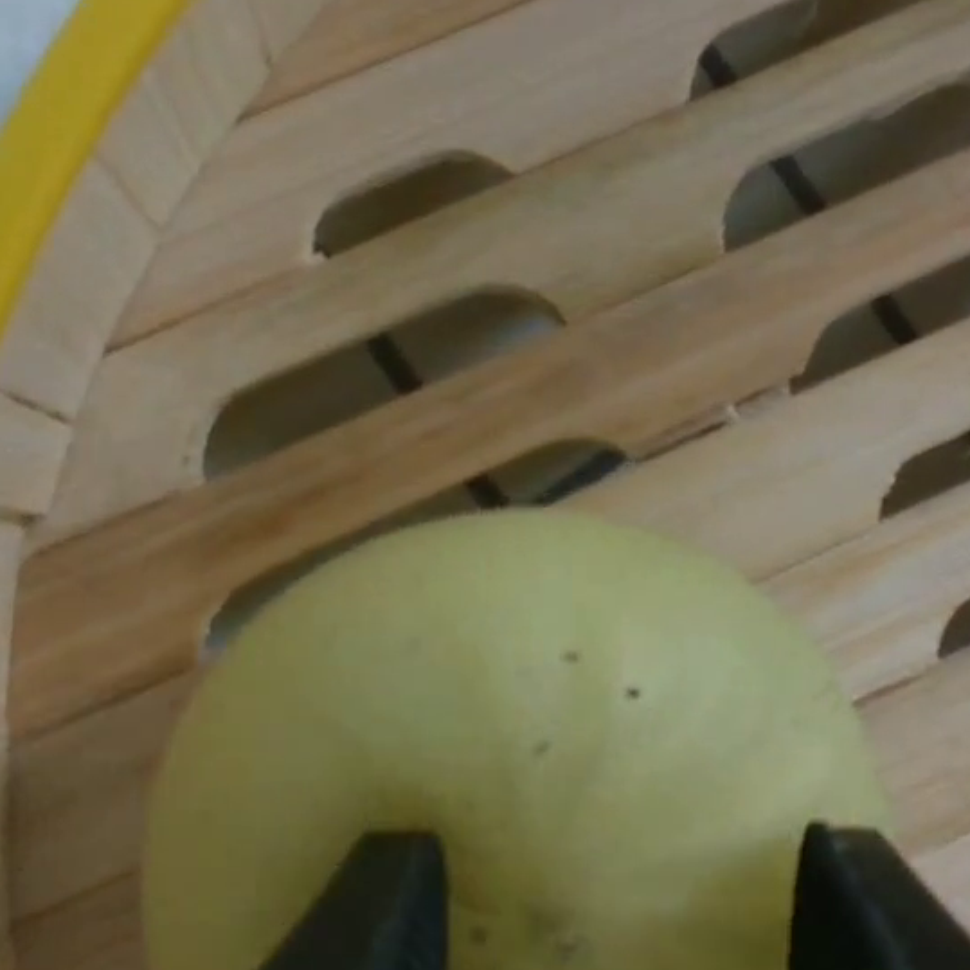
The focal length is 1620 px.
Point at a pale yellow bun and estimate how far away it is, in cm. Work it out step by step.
Pixel: (508, 670)
Edges: (186, 711), (786, 931)
Apparent size = √((786 − 186)² + (931 − 711)²) = 639 px
True size ≈ 4.6 cm
Distance from the camera = focal length × true size ÷ apparent size = 1620 × 4.6 ÷ 639 = 11.7 cm
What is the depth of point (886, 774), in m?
0.142
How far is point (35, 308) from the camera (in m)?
0.115
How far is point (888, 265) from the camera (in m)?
0.145
